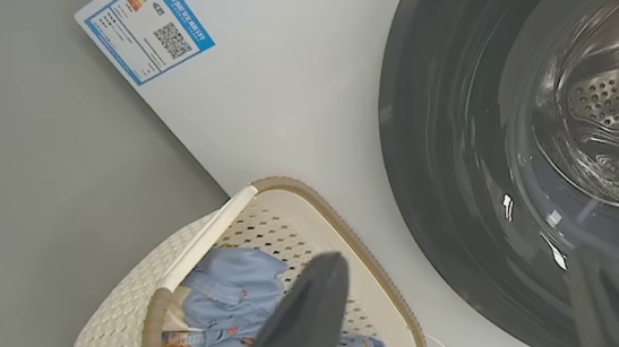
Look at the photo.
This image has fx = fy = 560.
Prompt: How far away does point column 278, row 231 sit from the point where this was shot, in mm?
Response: Approximately 546 millimetres

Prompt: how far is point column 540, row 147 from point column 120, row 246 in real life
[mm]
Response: Approximately 363 millimetres

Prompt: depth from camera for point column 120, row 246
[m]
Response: Approximately 0.526 metres

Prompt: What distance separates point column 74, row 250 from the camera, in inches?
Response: Approximately 19.7 inches

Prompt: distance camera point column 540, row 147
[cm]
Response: Approximately 44.6 centimetres

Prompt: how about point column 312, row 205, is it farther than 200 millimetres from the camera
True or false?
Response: True

